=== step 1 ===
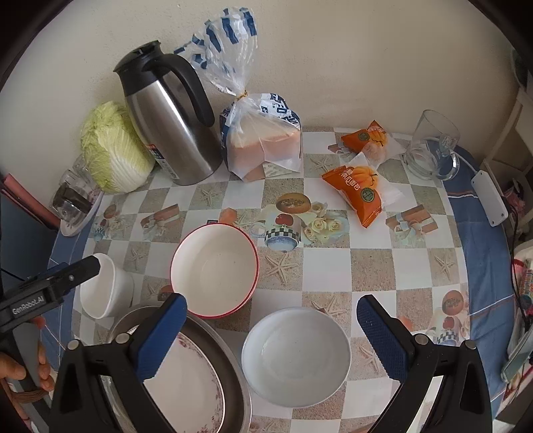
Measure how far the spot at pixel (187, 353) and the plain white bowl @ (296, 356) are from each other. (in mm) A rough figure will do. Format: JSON {"result_mm": 140}
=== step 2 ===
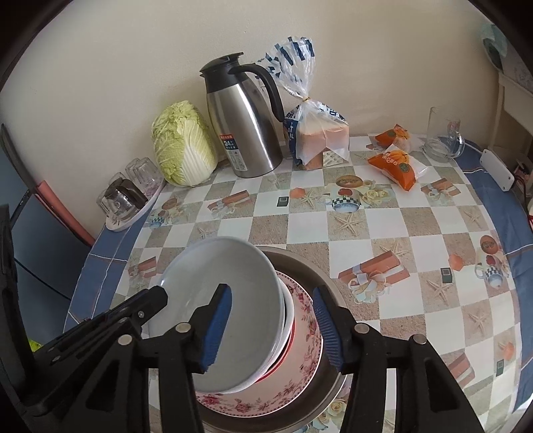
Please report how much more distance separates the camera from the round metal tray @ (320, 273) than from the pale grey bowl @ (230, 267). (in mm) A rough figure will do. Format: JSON {"result_mm": 62}
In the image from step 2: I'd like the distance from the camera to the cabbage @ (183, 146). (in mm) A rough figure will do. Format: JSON {"result_mm": 384}
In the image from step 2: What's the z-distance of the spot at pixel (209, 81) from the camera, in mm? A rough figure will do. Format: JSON {"result_mm": 300}
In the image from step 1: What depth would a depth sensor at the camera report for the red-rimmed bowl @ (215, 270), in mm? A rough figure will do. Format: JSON {"result_mm": 290}
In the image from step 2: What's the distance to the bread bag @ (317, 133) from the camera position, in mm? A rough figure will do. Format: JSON {"result_mm": 331}
